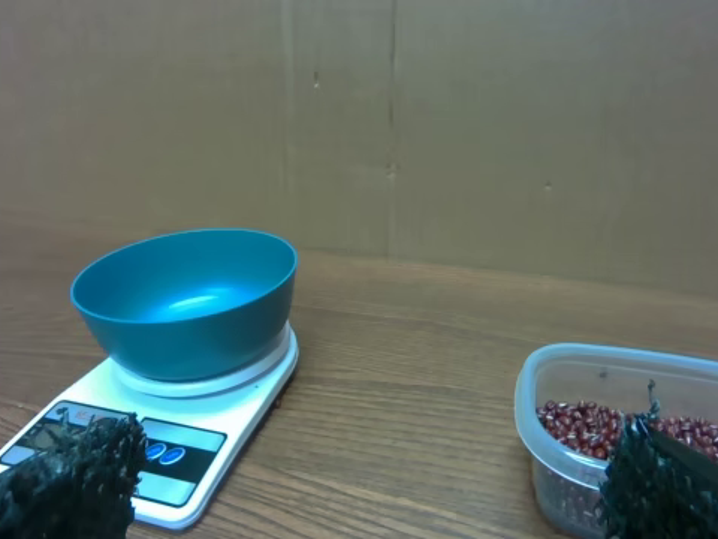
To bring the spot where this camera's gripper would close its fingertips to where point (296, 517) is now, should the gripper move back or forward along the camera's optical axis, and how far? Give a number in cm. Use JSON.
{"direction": "forward", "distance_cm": 20.3}

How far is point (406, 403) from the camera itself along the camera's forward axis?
1.277 feet

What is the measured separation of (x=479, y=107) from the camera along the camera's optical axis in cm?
55.2

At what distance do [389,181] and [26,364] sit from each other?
430mm

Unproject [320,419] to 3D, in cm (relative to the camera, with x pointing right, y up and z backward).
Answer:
(-2.9, -11.6, -37.6)

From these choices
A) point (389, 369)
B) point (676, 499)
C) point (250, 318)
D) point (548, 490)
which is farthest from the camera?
point (389, 369)

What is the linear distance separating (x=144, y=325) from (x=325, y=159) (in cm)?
38.1

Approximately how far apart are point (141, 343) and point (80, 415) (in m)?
0.083

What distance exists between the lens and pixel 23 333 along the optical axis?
1.635 ft

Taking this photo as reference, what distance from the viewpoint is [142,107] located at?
2.281 feet

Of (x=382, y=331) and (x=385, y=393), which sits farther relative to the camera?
(x=382, y=331)

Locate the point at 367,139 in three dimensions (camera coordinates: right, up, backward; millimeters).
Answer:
(11, 163, -610)

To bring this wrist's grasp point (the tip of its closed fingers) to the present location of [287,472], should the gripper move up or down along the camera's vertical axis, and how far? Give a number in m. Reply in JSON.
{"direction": "down", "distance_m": 0.102}

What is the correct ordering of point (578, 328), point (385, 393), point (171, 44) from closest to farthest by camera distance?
1. point (385, 393)
2. point (578, 328)
3. point (171, 44)

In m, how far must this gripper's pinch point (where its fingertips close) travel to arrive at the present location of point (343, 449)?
0.269

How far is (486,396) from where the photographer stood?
0.394 m

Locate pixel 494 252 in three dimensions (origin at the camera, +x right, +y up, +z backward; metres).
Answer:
(0.174, 0.022, -0.614)

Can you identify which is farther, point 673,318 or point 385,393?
point 673,318

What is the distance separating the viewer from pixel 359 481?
321mm

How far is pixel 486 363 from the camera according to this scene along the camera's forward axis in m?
0.435

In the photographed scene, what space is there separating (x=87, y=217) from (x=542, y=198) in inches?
27.76

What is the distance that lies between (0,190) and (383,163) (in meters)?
0.685

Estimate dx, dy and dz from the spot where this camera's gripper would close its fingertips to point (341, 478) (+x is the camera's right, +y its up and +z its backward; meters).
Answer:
(-0.015, -0.105, -0.229)

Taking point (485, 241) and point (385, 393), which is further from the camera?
point (485, 241)

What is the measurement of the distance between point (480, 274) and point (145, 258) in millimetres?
382

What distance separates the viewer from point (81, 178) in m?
0.782

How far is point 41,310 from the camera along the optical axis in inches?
21.26
